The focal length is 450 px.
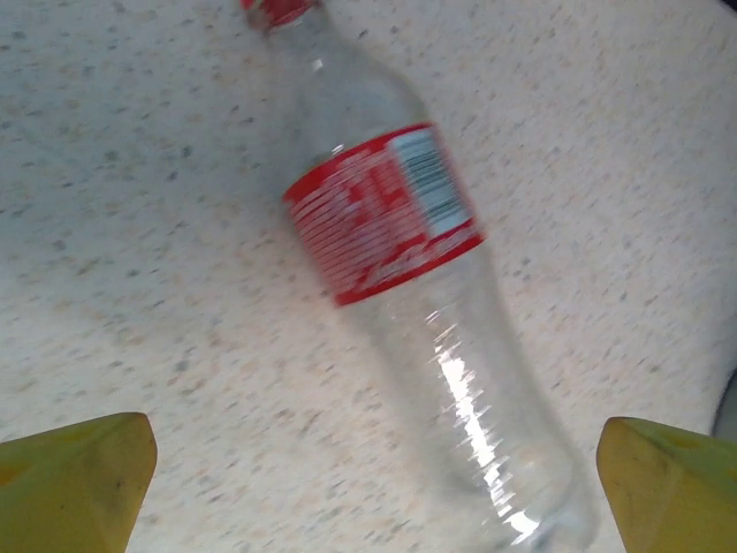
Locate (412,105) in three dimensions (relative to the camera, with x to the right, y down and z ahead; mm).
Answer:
(22, -84, 220)

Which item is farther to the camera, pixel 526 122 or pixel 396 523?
pixel 526 122

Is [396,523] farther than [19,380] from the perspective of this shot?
Yes

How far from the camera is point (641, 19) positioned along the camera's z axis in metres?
0.295

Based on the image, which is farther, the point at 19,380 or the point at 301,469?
the point at 301,469

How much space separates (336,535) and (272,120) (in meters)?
0.175

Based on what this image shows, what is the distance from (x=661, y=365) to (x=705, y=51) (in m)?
0.230

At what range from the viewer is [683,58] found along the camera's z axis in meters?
0.306

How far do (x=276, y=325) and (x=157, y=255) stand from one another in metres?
0.053

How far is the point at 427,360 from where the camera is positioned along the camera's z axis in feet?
0.676

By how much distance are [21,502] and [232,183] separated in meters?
0.141

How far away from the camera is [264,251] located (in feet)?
0.605

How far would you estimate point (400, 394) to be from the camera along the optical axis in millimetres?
199

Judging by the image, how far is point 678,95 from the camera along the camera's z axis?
0.299 m

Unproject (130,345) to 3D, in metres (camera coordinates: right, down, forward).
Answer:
(-0.087, 0.025, 0.162)

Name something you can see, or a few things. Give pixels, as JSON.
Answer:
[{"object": "clear red-labelled plastic bottle", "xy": [385, 219]}]

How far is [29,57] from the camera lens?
161 millimetres

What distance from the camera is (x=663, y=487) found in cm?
7.3
